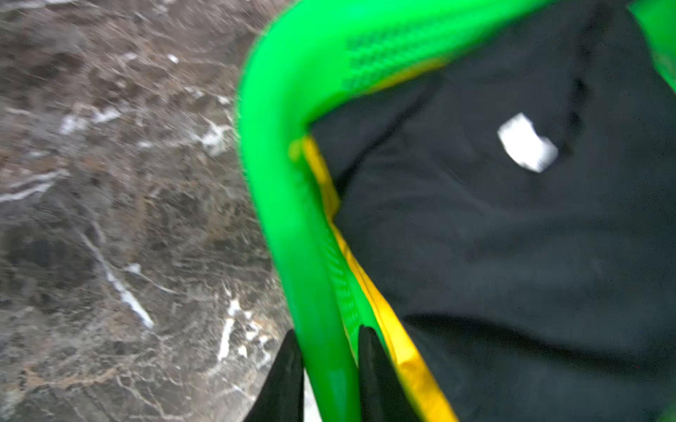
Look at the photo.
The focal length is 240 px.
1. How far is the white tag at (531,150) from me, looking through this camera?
Approx. 16.7 centimetres.
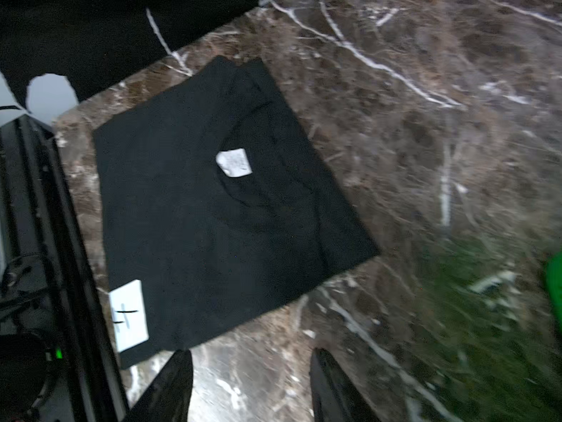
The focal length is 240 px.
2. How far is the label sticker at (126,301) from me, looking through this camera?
Approx. 22.7 centimetres.
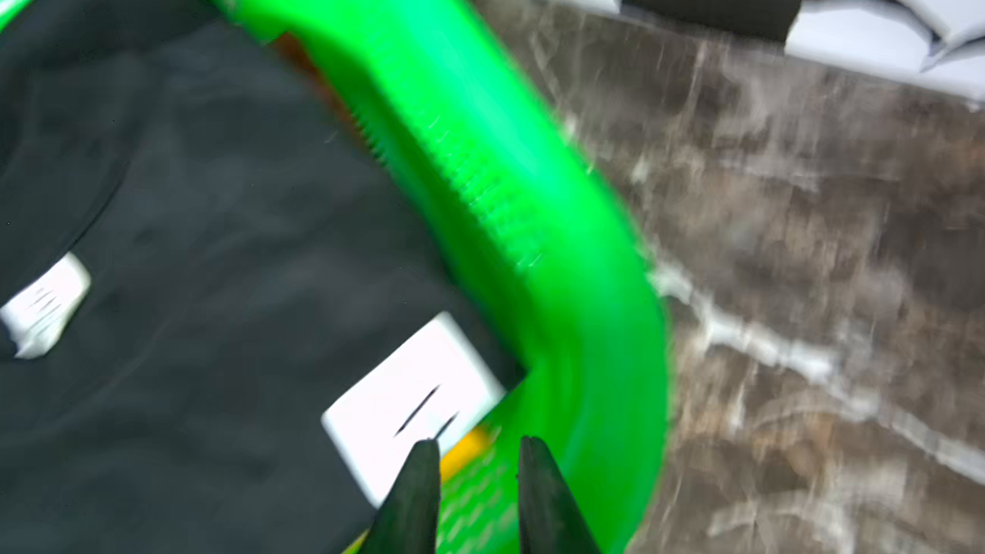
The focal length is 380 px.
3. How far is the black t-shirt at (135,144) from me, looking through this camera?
Approx. 16.0 centimetres.
